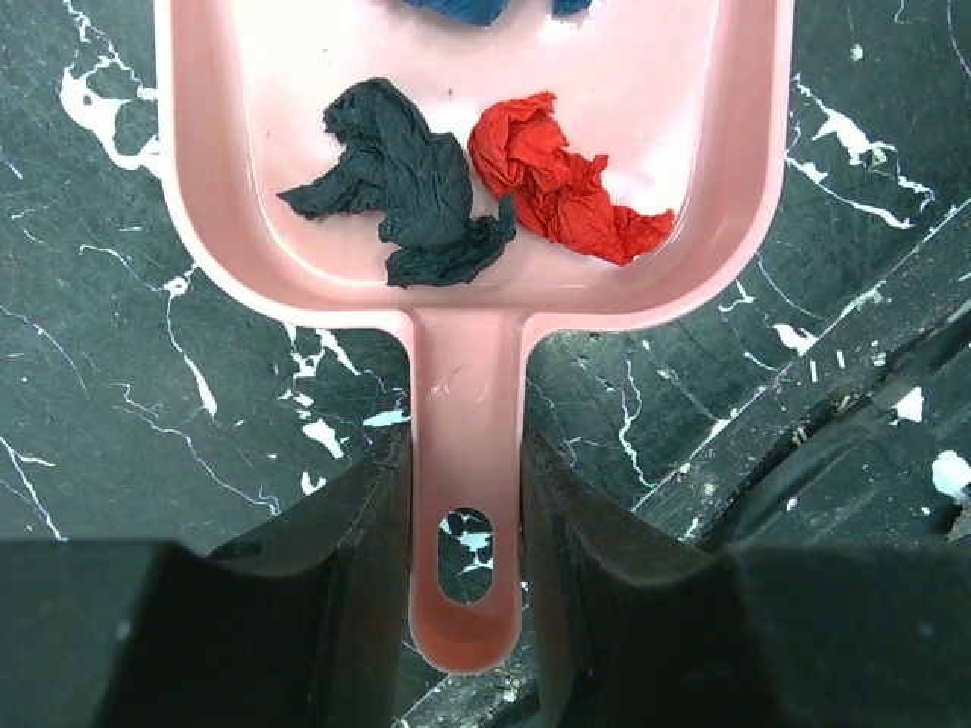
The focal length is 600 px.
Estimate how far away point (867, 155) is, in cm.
16.2
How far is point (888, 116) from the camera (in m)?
0.16
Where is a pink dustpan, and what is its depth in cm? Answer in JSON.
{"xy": [672, 87], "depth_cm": 15.3}
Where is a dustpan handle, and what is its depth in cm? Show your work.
Position in the image: (466, 363)
Opposite edges: (466, 672), (468, 311)
Size in pixels = √((468 − 466)² + (672 − 311)²) = 361 px
Physical size ≈ 8.1 cm
Distance from the camera = focal length × physical size / size in pixels = 600 × 8.1 / 361 = 13.5 cm
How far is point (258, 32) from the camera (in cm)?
15.1
